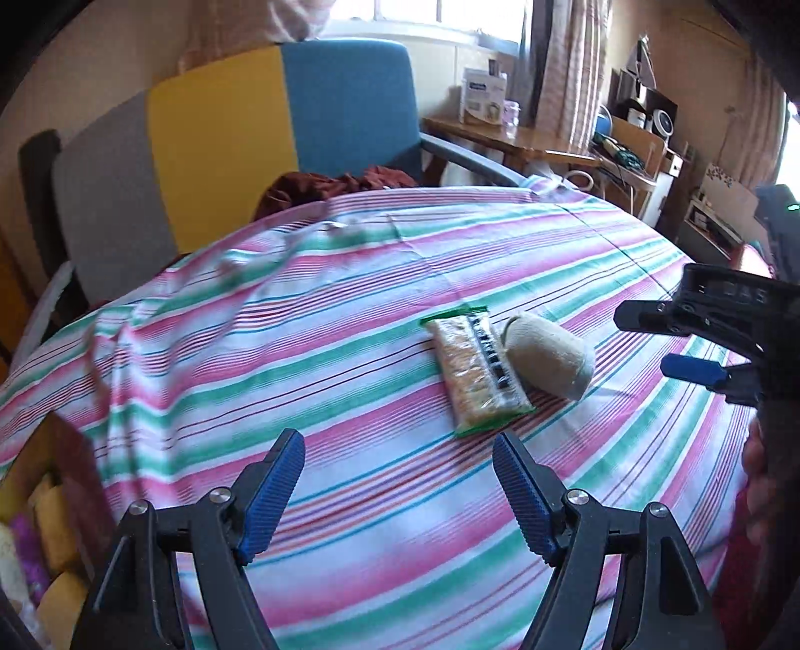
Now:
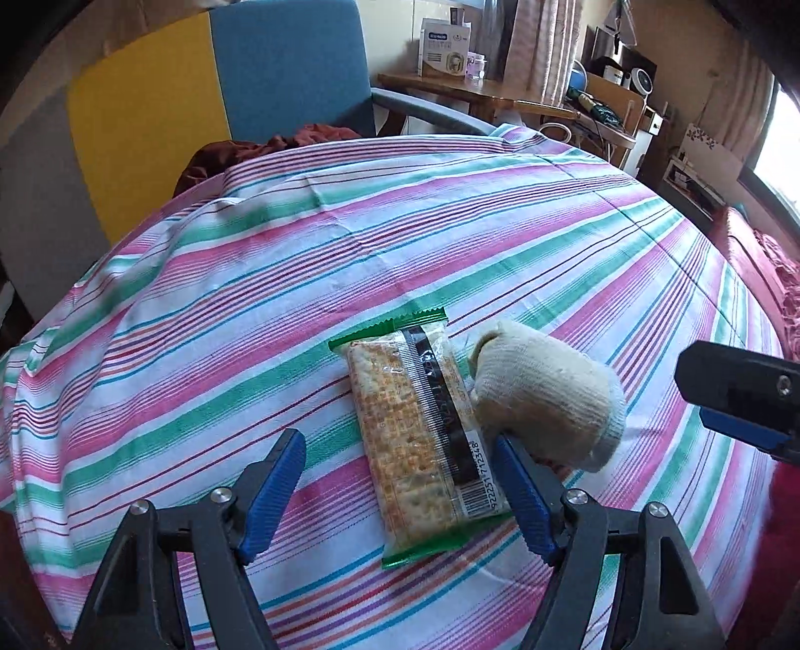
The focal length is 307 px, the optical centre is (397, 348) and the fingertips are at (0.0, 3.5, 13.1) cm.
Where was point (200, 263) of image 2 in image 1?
[316, 264]
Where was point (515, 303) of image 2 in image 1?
[531, 309]
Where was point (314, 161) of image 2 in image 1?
[390, 202]
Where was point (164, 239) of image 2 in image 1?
[281, 244]
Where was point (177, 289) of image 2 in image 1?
[299, 279]
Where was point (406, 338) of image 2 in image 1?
[466, 318]
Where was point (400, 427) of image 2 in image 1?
[465, 360]
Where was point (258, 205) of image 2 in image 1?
[357, 231]
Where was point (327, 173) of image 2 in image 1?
[402, 213]
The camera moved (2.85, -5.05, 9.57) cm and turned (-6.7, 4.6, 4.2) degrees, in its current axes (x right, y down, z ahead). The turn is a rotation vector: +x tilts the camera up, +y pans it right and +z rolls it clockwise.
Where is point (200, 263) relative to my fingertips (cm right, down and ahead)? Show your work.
Match in image 1: (316, 264)
Lens distortion: too large to triangulate
Depth by eye ≈ 18.0 cm
Right of the camera ≈ -14.1 cm
Down from the camera ≈ -6.1 cm
From the fingertips = (right, down, depth) - fingertips = (-14.1, -6.1, 18.0) - (0.0, 3.5, 13.1) = (-14.1, -9.6, 4.9) cm
Would closing now pinch that exact spot? no
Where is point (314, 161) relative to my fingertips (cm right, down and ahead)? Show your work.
Match in image 1: (390, 202)
Lens distortion: too large to triangulate
Depth by eye ≈ 24.8 cm
Right of the camera ≈ -8.0 cm
Down from the camera ≈ -18.1 cm
From the fingertips = (right, down, depth) - fingertips = (-8.0, -18.1, 24.8) - (0.0, 3.5, 13.1) = (-8.0, -21.6, 11.7) cm
Would closing now pinch that exact spot? no
